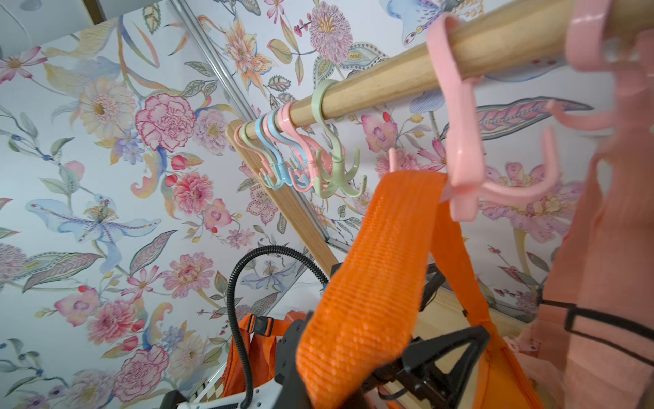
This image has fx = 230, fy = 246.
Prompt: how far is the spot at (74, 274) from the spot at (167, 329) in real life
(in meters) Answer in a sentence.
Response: The estimated distance from the spot at (74, 274) to the spot at (167, 329) is 0.297 m.

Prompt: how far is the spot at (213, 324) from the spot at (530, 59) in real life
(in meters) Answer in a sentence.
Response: The estimated distance from the spot at (213, 324) to the spot at (530, 59) is 0.994 m.

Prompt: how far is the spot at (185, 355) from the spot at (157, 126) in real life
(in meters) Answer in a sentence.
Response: The estimated distance from the spot at (185, 355) to the spot at (157, 126) is 0.710 m.

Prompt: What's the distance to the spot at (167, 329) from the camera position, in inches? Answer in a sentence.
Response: Relative to the camera, the spot at (167, 329) sits at a depth of 29.4 in.

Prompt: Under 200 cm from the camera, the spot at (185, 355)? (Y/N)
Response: Y.

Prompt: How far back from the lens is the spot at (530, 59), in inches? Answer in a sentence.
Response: The camera is separated from the spot at (530, 59) by 4.6 in.

